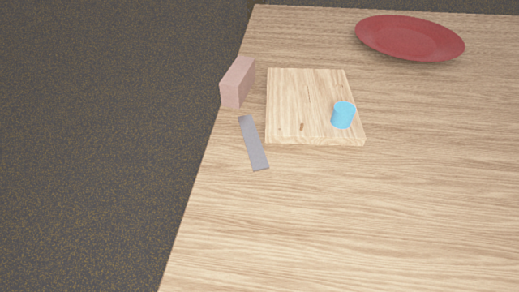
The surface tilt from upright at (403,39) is 90°.
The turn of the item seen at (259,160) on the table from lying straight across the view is 76°.
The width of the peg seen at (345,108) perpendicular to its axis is 3.3 centimetres.
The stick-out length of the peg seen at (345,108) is 2.9 centimetres.
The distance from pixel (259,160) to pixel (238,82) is 14.6 centimetres.
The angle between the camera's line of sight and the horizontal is 49°.
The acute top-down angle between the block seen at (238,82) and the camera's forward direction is 16°.
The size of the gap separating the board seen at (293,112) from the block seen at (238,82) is 2.4 centimetres.
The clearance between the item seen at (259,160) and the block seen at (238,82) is 2.3 centimetres.
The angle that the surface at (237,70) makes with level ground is 0°.
